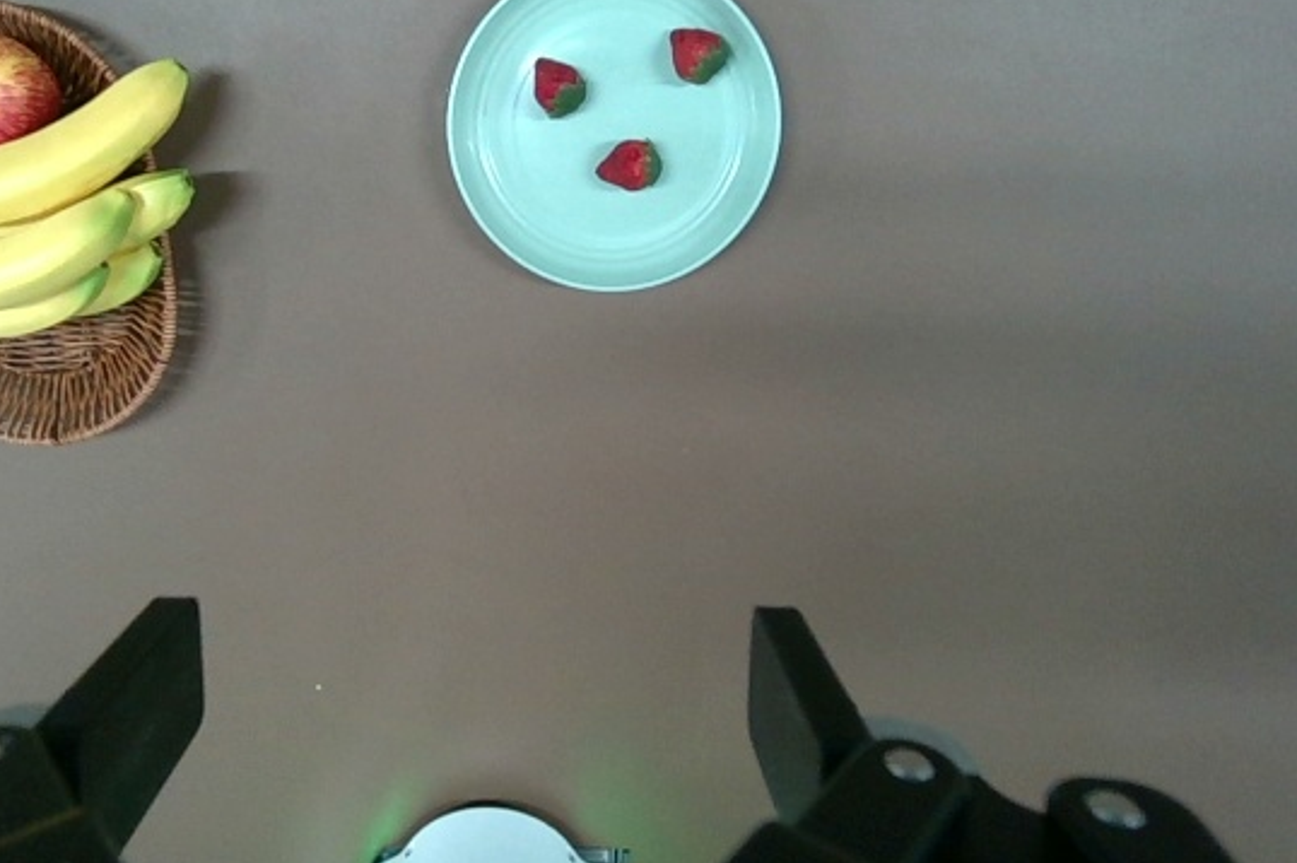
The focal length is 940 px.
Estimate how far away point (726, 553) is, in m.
0.655
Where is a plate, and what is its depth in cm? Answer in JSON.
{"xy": [526, 201], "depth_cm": 58.6}
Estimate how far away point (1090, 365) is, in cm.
61.5
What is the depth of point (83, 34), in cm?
57.4
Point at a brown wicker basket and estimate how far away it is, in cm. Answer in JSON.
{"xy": [25, 382], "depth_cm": 62.1}
